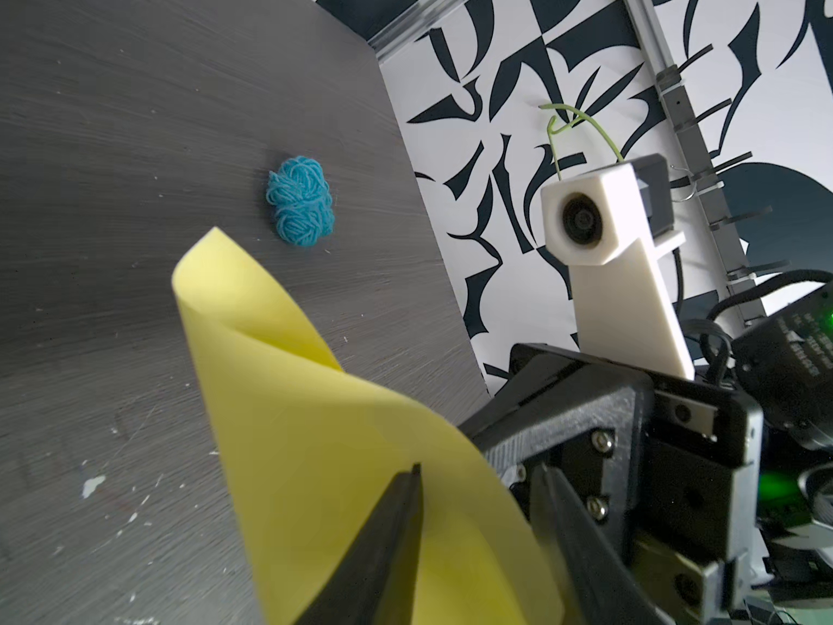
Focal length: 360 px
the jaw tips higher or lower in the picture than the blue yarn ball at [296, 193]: lower
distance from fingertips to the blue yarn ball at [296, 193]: 35.6 cm
